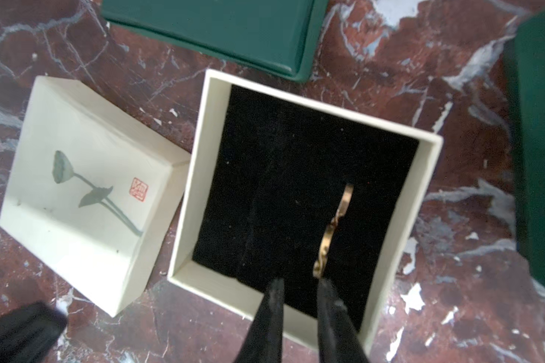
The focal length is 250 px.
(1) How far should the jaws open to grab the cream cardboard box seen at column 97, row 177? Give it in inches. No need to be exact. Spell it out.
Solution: four inches
